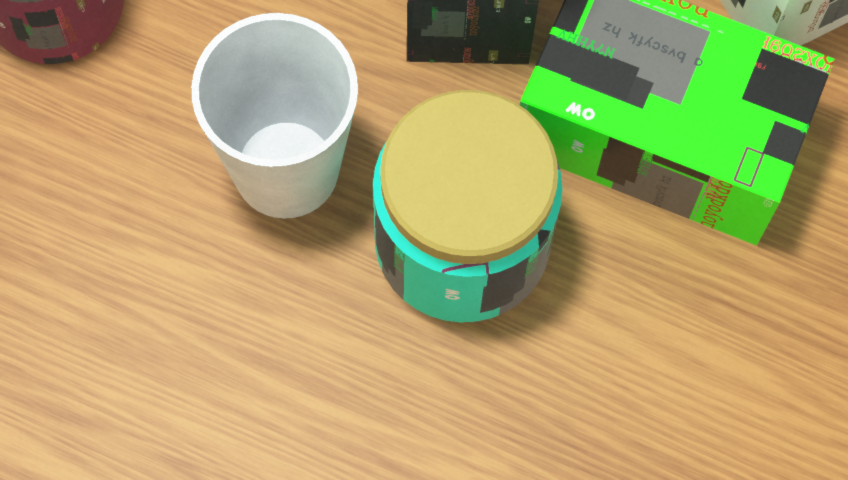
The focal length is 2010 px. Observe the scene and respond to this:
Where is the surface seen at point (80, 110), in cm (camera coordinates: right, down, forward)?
(-16.7, -6.3, 97.4)

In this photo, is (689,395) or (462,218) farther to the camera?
(689,395)

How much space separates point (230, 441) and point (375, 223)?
12.2 centimetres

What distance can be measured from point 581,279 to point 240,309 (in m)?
0.161

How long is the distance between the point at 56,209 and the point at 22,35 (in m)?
0.084

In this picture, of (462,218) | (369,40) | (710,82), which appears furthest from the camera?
(369,40)

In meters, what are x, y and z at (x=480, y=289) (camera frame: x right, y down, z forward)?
(0.025, 0.022, 0.889)

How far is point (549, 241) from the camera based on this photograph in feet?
2.939

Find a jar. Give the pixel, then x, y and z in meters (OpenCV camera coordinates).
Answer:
(465,205), at (0.018, -0.015, 0.859)

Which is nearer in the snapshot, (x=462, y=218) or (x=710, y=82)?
(x=462, y=218)

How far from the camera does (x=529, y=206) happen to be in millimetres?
859

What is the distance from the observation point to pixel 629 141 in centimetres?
90.6

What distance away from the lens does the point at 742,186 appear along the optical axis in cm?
90.0

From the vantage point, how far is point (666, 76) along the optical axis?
36.10 inches

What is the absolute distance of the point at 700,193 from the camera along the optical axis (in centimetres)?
92.6

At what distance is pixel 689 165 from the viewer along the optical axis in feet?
2.963

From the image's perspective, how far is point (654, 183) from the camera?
937 millimetres

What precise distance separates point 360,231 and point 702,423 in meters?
0.184
